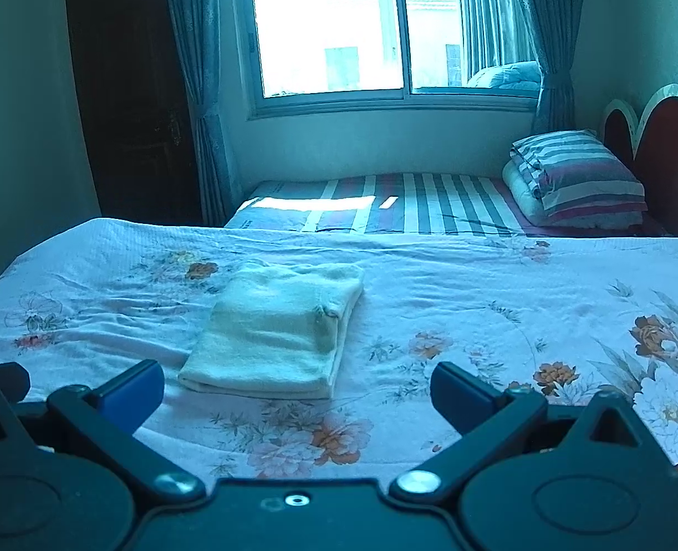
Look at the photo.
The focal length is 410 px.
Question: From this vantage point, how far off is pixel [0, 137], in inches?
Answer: 65.8

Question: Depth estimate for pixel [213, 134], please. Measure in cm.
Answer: 207.3

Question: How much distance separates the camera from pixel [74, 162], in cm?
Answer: 228.4

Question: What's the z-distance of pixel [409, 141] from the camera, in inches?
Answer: 84.1

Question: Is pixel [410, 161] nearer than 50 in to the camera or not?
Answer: no

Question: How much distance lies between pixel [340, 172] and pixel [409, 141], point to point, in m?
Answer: 0.421

